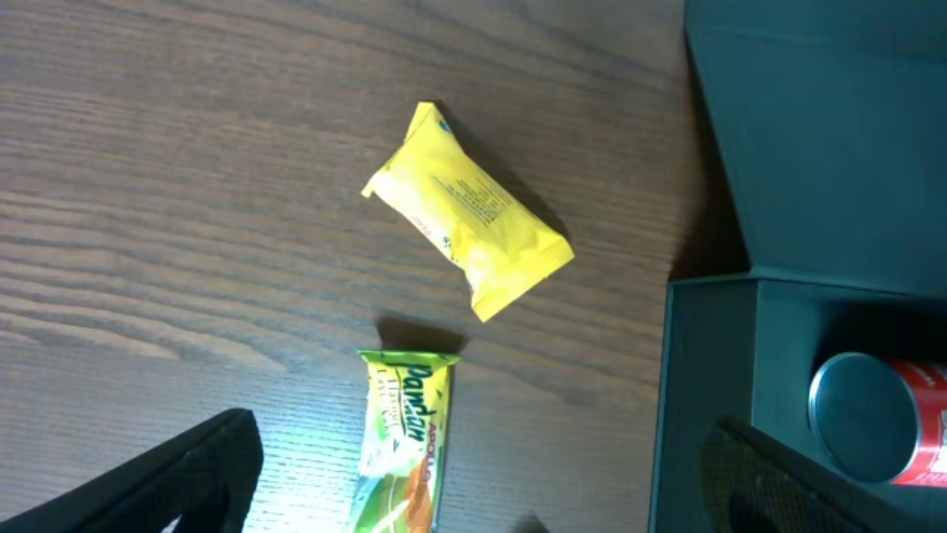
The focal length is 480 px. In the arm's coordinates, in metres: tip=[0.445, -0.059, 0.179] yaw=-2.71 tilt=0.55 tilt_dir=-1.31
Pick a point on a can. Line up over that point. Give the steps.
Can: at (876, 399)
Spot straight below the gripper: (443, 354)
Error right in the image ≈ 0.222 m
Error up in the image ≈ -0.020 m
Image right, in the arm's axes = (cos(yaw), sin(yaw)) = (cos(-2.71), sin(-2.71)) = (-0.908, -0.418)
Image up, in the arm's axes = (-sin(yaw), cos(yaw)) = (0.418, -0.908)
Move = error right · image right + error up · image up = 0.222 · (-0.908, -0.418) + (-0.020) · (0.418, -0.908) = (-0.210, -0.075) m
Target = tip + move = (0.445, -0.059) + (-0.210, -0.075) = (0.235, -0.134) m
Distance to move = √((-0.210)² + (-0.075)²) = 0.223 m
Lined up to begin with (within 0.02 m)? 0.223 ≥ 0.02, so no
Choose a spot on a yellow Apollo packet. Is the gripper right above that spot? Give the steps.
Yellow Apollo packet: at (432, 184)
Spot straight below the gripper: (443, 354)
Error right in the image ≈ -0.008 m
Error up in the image ≈ 0.091 m
Image right, in the arm's axes = (cos(yaw), sin(yaw)) = (cos(-2.71), sin(-2.71)) = (-0.908, -0.418)
Image up, in the arm's axes = (-sin(yaw), cos(yaw)) = (0.418, -0.908)
Move = error right · image right + error up · image up = -0.008 · (-0.908, -0.418) + 0.091 · (0.418, -0.908) = (0.045, -0.079) m
Target = tip + move = (0.445, -0.059) + (0.045, -0.079) = (0.490, -0.138) m
Distance to move = √(0.045² + (-0.079)²) = 0.091 m
Lined up (within 0.02 m)? 0.091 ≥ 0.02, so no
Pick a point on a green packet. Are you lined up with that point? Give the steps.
Green packet: at (395, 501)
Spot straight below the gripper: (443, 354)
Error right in the image ≈ -0.025 m
Error up in the image ≈ -0.076 m
Image right, in the arm's axes = (cos(yaw), sin(yaw)) = (cos(-2.71), sin(-2.71)) = (-0.908, -0.418)
Image up, in the arm's axes = (-sin(yaw), cos(yaw)) = (0.418, -0.908)
Move = error right · image right + error up · image up = -0.025 · (-0.908, -0.418) + (-0.076) · (0.418, -0.908) = (-0.009, 0.079) m
Target = tip + move = (0.445, -0.059) + (-0.009, 0.079) = (0.436, 0.020) m
Distance to move = √((-0.009)² + 0.079²) = 0.080 m
Lined up (within 0.02 m)? 0.080 ≥ 0.02, so no
